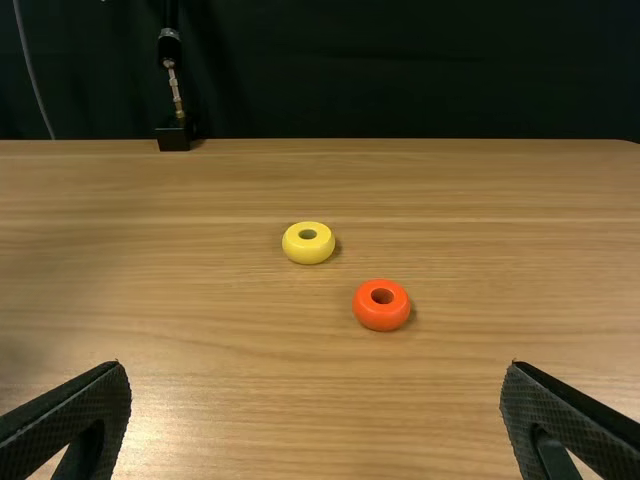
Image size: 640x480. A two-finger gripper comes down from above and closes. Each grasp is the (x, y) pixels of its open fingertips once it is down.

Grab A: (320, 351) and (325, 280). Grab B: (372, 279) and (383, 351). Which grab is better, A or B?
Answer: B

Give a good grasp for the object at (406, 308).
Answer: [[340, 305], [422, 318]]

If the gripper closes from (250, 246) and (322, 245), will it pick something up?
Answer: No

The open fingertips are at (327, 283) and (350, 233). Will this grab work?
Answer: No

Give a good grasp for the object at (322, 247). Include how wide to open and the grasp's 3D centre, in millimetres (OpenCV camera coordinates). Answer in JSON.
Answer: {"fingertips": [[271, 250], [344, 248]], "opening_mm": 69, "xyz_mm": [-5, 7, 367]}

